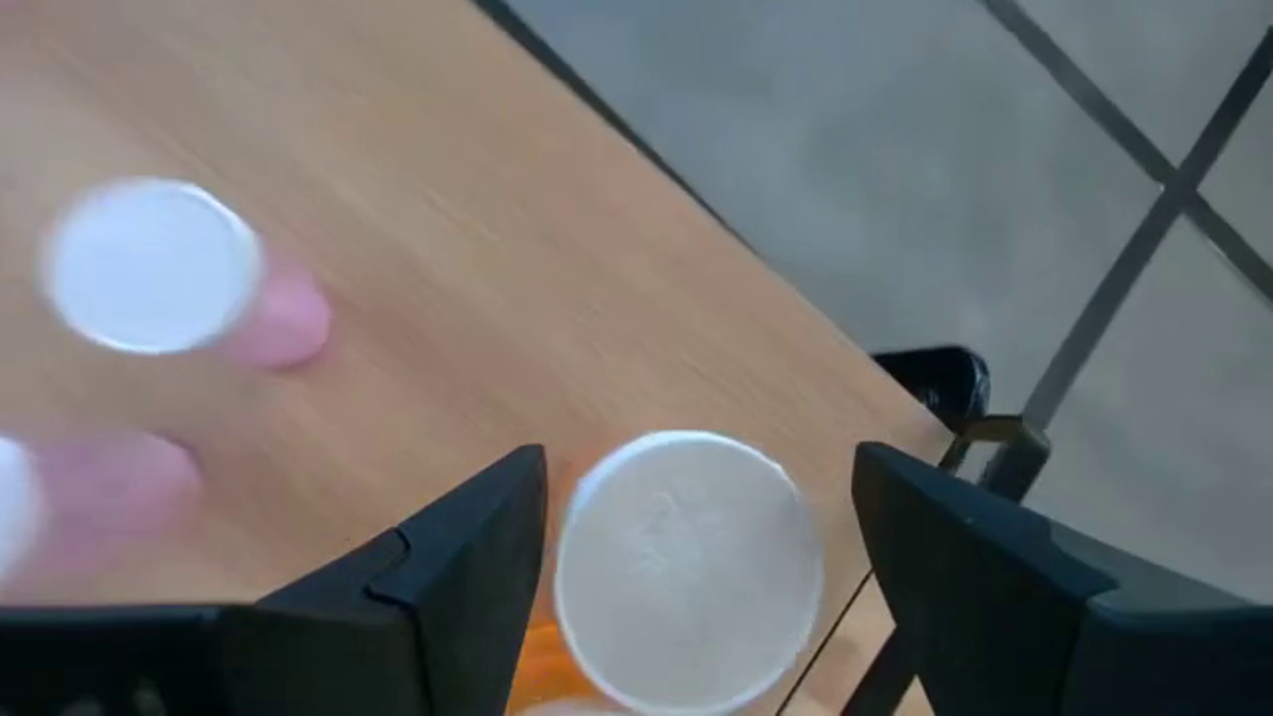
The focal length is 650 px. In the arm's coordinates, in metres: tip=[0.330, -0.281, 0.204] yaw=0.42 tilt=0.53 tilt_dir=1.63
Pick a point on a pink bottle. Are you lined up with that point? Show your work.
Pink bottle: pixel (166, 277)
Where the gripper would land: (713, 468)
Offset right in the image: about -0.085 m
Offset up in the image: about 0.028 m
Image right, in the arm's axes = (cos(yaw), sin(yaw)) = (cos(0.42), sin(0.42)) = (0.913, 0.408)
Image up, in the arm's axes = (-sin(yaw), cos(yaw)) = (-0.408, 0.913)
Move = offset right * image right + offset up * image up = -0.085 * (0.913, 0.408) + 0.028 * (-0.408, 0.913) = (-0.089, -0.009) m
New position = tip + move = (0.330, -0.281) + (-0.089, -0.009) = (0.241, -0.290) m
Length of the move = sqrt((-0.089)^2 + (-0.009)^2) = 0.089 m
Lined up (within 0.02 m)? 0.089 >= 0.02, so no
